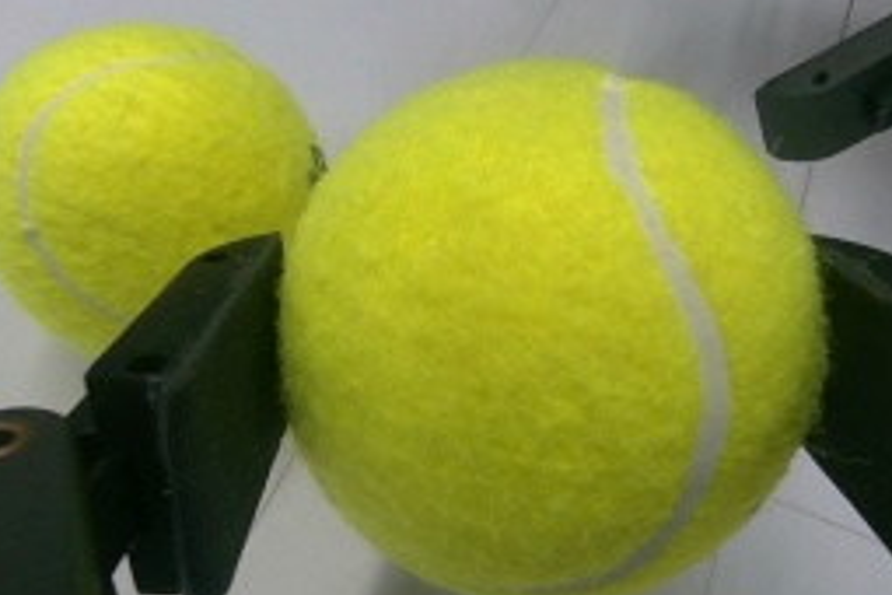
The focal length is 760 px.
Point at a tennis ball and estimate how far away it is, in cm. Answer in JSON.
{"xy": [554, 316], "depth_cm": 7.6}
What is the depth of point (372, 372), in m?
0.083
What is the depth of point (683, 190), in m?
0.080
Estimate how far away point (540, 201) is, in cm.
7.7
